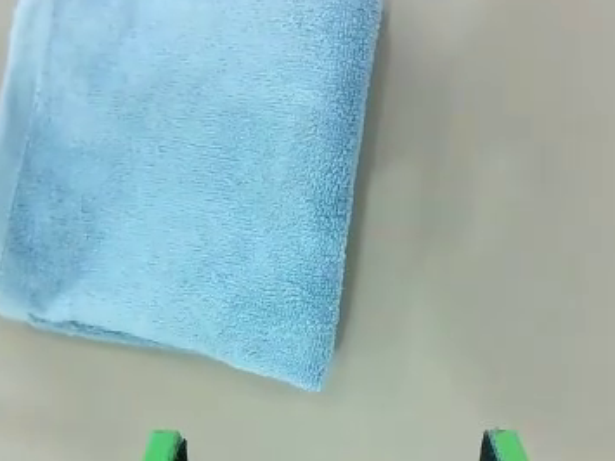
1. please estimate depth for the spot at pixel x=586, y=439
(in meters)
0.266 m
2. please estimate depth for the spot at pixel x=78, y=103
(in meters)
0.277 m
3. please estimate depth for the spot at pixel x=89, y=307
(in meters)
0.274 m
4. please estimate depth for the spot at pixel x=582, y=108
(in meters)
0.245 m
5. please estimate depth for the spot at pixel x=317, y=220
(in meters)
0.251 m
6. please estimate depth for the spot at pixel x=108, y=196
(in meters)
0.276 m
